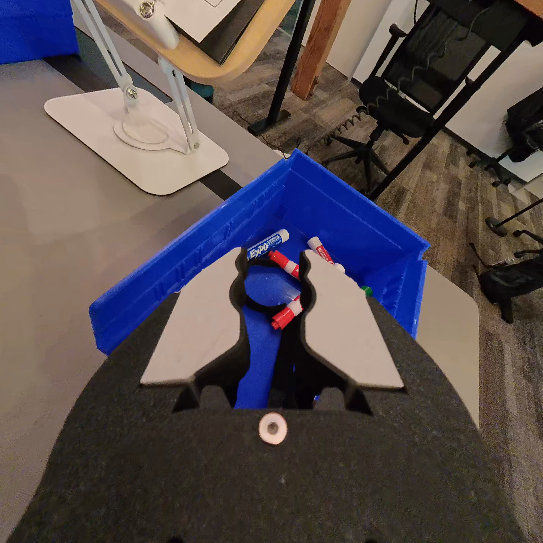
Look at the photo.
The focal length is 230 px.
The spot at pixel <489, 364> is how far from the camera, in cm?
137.6 cm.
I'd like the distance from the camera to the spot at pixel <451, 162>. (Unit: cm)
284.7 cm.
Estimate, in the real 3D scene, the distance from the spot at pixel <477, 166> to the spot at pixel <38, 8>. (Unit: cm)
431.8 cm.
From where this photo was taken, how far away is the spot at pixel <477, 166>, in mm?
3100 mm.
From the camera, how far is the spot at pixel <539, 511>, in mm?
1034 mm.
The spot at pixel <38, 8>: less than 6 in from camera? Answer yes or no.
No.
